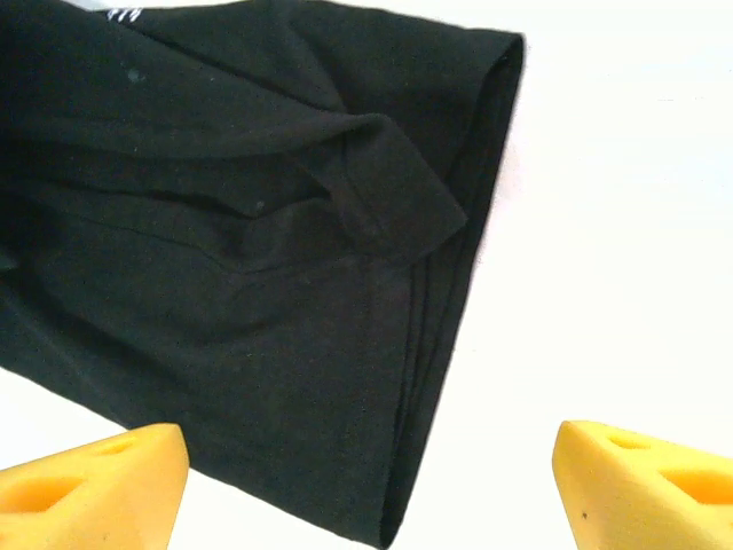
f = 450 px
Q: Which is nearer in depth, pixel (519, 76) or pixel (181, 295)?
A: Pixel (519, 76).
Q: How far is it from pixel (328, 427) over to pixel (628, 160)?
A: About 16.6 centimeters apart.
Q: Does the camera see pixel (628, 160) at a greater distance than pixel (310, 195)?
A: No
